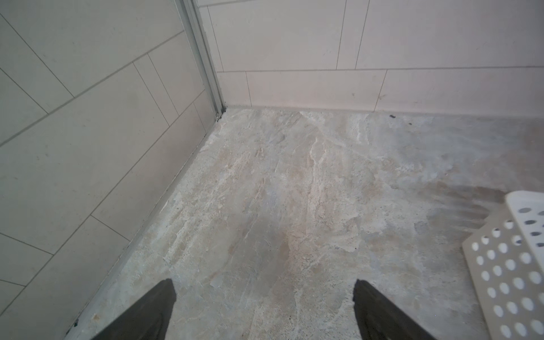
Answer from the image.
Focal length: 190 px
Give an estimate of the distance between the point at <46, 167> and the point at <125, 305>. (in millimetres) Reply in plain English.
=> ~186 mm
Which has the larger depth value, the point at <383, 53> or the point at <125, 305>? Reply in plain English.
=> The point at <383, 53> is farther.
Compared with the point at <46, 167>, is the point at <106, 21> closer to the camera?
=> No.
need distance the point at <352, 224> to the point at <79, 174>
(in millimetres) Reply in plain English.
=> Approximately 380 mm.
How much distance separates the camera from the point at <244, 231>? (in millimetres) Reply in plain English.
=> I'd say 279 mm.
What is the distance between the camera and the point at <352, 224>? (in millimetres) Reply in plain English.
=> That's 262 mm.
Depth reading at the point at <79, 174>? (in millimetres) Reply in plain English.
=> 260 mm.
